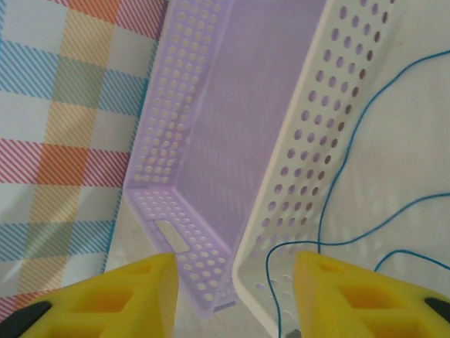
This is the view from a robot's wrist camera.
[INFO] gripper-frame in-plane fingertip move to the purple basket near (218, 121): Left: 0.019 m; down: 0.074 m
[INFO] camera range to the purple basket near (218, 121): 0.419 m
